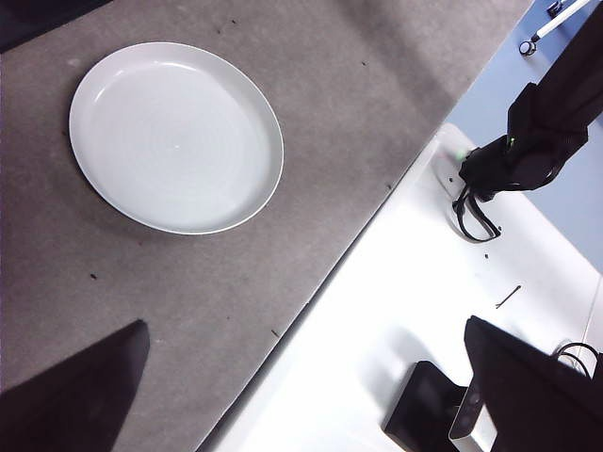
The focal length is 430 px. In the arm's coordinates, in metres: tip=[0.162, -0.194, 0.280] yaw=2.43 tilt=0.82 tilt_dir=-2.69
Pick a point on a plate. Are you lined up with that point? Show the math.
Plate: at (174, 134)
Where the gripper would land if lowered vertically: (184, 375)
Error right in the image ≈ -0.033 m
Error up in the image ≈ 0.209 m
Image right, in the arm's axes = (cos(yaw), sin(yaw)) = (cos(2.43), sin(2.43)) = (-0.757, 0.653)
Image up, in the arm's axes = (-sin(yaw), cos(yaw)) = (-0.653, -0.757)
Move = error right · image right + error up · image up = -0.033 · (-0.757, 0.653) + 0.209 · (-0.653, -0.757) = (-0.111, -0.180) m
Target = tip + move = (0.162, -0.194) + (-0.111, -0.180) = (0.051, -0.374) m
Length of the move = √((-0.111)² + (-0.180)²) = 0.211 m
Lined up (within 0.02 m)? 0.211 ≥ 0.02, so no
